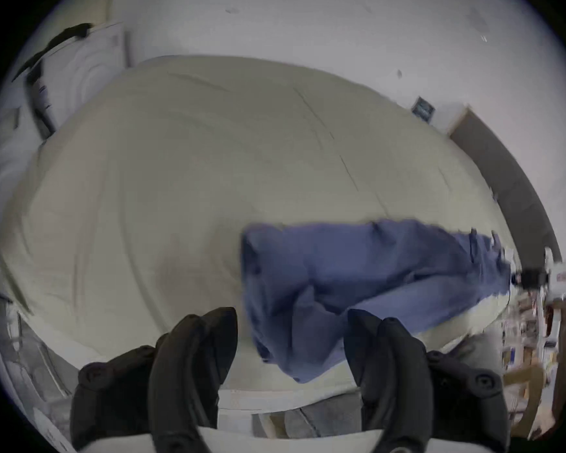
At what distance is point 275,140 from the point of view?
282 millimetres

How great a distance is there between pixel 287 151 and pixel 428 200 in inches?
12.92

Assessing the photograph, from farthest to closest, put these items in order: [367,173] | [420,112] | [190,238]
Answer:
[420,112], [367,173], [190,238]

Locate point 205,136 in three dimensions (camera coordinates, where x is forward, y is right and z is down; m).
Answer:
(0.254, -0.123, -0.142)

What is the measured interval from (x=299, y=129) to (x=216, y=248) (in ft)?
0.86

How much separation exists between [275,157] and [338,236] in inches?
5.75

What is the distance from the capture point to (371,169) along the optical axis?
31.2 centimetres

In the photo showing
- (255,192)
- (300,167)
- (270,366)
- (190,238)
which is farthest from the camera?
(300,167)

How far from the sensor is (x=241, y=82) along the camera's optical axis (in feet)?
1.29

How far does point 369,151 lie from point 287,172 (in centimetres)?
21.3

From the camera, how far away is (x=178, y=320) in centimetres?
14.2

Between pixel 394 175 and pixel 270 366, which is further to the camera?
pixel 394 175

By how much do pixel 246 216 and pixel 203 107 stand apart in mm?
268

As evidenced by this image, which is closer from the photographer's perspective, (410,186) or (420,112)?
(410,186)

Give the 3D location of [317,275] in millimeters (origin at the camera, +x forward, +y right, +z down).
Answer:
(173, 34, 48)

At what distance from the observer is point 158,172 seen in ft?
0.69

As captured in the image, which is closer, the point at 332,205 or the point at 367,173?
the point at 332,205

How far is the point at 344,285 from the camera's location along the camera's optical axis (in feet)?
0.56

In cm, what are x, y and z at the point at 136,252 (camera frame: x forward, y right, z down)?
(15.9, -16.1, 2.7)

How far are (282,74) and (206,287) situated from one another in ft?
2.27

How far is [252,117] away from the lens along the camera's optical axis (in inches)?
11.95

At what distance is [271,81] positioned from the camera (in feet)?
1.43

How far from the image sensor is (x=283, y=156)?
266 millimetres
